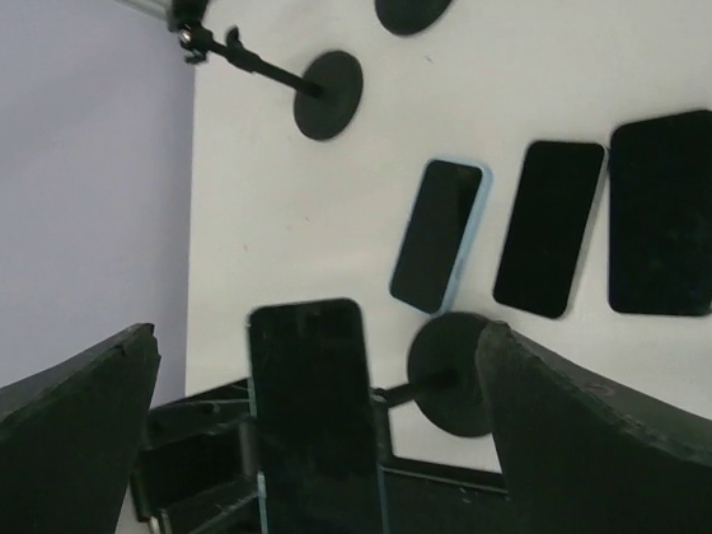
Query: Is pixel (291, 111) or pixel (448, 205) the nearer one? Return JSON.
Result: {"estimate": "pixel (448, 205)"}
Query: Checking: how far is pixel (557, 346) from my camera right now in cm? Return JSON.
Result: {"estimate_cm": 45.6}
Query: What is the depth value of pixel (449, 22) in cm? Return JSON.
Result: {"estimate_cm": 57.3}
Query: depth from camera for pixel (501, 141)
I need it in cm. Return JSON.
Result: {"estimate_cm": 51.3}
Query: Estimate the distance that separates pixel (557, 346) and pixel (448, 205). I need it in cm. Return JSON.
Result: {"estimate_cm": 16.6}
